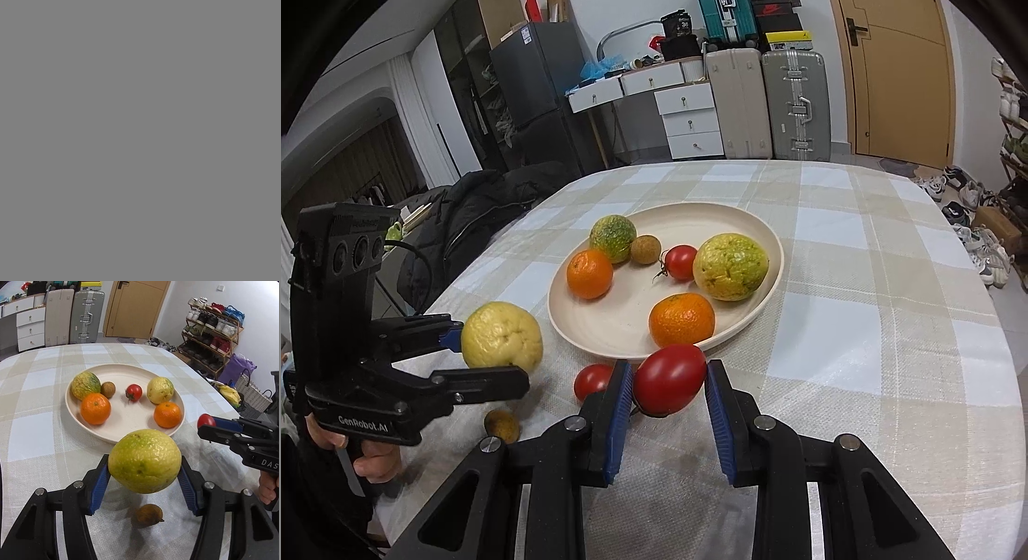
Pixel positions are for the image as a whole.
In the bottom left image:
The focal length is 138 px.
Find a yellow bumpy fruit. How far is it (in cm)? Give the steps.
Pixel: (160, 390)
Opposite edges: (146, 394), (173, 385)
Size in pixels = sqrt((173 - 146)^2 + (394 - 385)^2) = 28 px
Physical size: about 6.0 cm
Depth = focal length * physical size / size in pixels = 138 * 6.0 / 28 = 29.6 cm
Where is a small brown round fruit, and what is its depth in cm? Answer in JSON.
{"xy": [108, 390], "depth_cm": 25.9}
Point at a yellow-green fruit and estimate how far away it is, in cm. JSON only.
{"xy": [144, 460], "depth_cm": 8.9}
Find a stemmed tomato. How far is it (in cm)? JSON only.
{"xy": [133, 392], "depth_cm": 27.5}
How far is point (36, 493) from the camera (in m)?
0.056
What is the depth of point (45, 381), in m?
0.270
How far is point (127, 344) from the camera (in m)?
0.564
